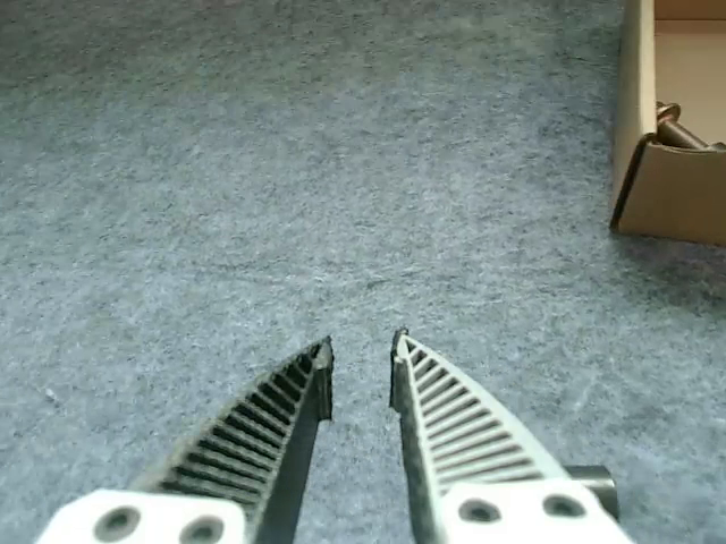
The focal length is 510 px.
[request] From this vantage point, how far off is the spot at (337, 121), in inches?
[reply] 11.2
[request] In this picture, how far from the camera is the spot at (262, 144), in inches?
[reply] 11.3
[request] Give the depth of the spot at (638, 334) relative to the camera. In inches, please.
[reply] 7.3
[request] Please tell me the depth of the spot at (140, 41) as seen from the camera. In inches, please.
[reply] 14.9
[request] Which of the two, the spot at (723, 402) or the spot at (163, 408), is further from the camera?
[reply] spot at (163, 408)
